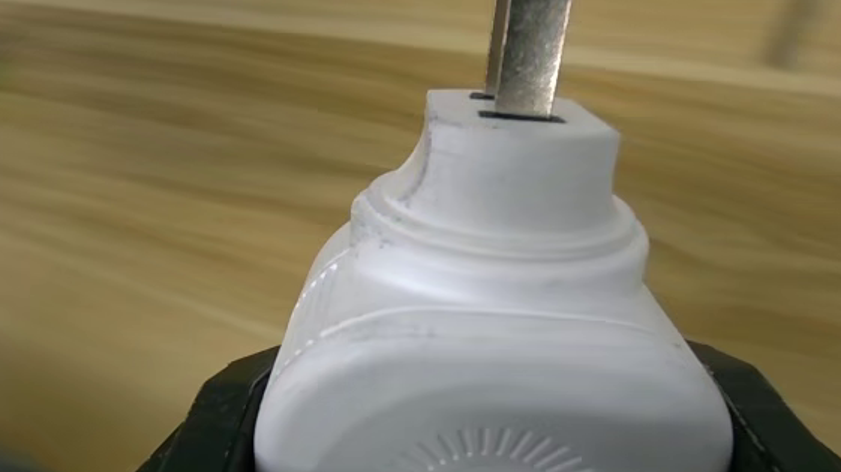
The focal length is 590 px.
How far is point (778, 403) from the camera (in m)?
0.070
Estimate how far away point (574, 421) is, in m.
0.063
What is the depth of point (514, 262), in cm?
6.3
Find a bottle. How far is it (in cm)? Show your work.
Position in the image: (492, 439)
Edges: (261, 405), (643, 273)
Size in the image = sqrt((643 - 261)^2 + (405 - 273)^2) = 404 px
Physical size: about 4.7 cm
Depth = focal length * physical size / size in the image = 590 * 4.7 / 404 = 6.9 cm
